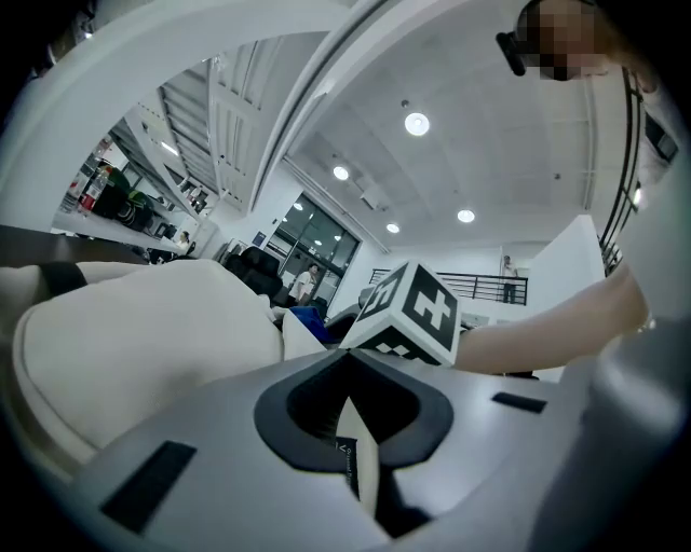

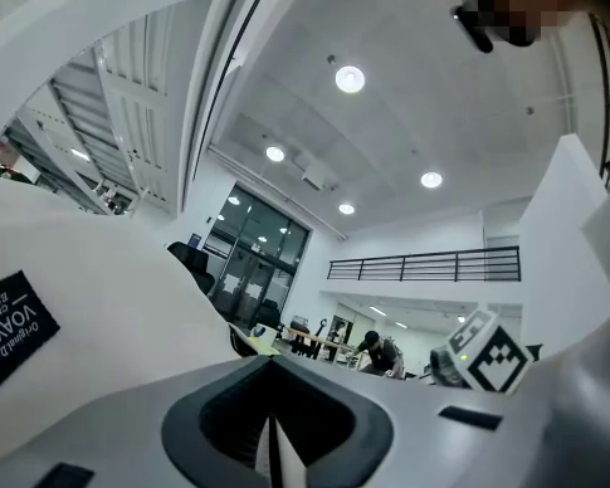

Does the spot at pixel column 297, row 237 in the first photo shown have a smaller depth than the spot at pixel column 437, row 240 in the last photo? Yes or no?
no
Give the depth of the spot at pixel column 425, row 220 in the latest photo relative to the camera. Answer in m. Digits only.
5.47
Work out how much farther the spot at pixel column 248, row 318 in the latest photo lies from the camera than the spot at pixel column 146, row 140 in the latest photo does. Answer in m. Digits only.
3.27
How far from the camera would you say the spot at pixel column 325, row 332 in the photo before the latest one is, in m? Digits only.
0.23
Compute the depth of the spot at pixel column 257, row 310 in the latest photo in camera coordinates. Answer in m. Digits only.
5.74
